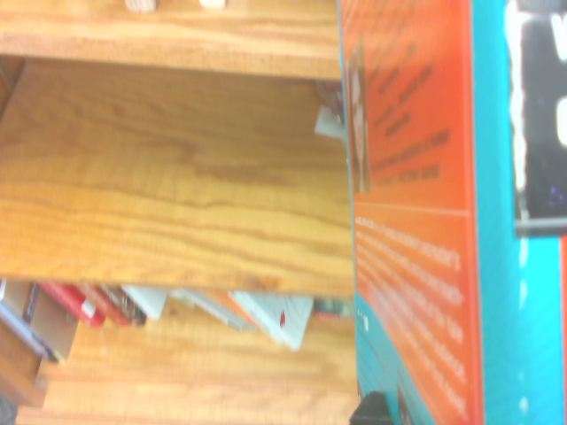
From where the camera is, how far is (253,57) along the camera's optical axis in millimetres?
343

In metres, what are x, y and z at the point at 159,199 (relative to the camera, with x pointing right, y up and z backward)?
(-0.159, 0.018, -0.688)

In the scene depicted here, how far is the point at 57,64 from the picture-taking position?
808mm

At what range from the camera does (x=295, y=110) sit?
2.599 feet

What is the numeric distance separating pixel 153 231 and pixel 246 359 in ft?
1.304

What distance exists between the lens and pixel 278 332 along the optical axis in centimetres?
94.4

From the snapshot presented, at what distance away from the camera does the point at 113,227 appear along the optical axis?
66.1 centimetres

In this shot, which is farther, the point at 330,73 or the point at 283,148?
the point at 283,148

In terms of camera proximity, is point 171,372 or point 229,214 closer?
point 229,214

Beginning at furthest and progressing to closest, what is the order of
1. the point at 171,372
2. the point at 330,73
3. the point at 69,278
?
the point at 171,372 > the point at 69,278 > the point at 330,73

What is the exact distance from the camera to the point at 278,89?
81.3 cm

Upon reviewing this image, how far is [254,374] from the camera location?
95.0 centimetres

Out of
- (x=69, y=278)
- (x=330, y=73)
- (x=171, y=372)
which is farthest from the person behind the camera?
(x=171, y=372)

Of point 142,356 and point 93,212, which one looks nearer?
point 93,212

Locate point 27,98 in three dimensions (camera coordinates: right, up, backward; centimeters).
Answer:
(-36.3, 16.2, -76.7)

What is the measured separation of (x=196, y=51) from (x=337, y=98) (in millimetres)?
473

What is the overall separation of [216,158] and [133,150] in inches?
4.44

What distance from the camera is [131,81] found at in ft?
2.626

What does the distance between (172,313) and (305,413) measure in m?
0.299

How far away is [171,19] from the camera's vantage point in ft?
1.150

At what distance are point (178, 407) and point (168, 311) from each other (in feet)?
0.575

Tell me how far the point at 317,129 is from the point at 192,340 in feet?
1.505

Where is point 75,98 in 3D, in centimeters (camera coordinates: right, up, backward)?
(-29.7, 16.4, -77.3)
